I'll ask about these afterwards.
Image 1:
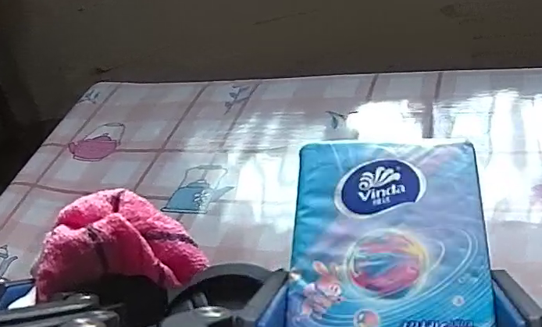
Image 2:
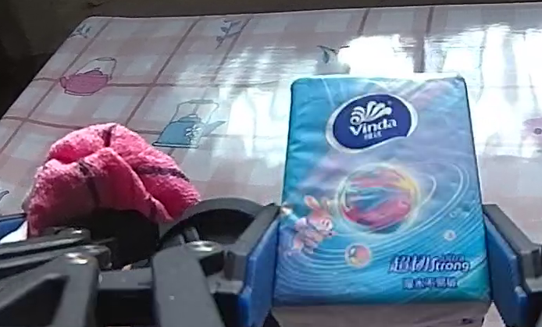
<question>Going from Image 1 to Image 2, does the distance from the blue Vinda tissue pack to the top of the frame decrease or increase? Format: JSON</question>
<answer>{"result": "decrease"}</answer>
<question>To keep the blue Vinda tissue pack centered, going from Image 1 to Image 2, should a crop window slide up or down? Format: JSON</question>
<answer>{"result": "up"}</answer>
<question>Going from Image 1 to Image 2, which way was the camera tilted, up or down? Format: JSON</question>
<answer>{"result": "down"}</answer>
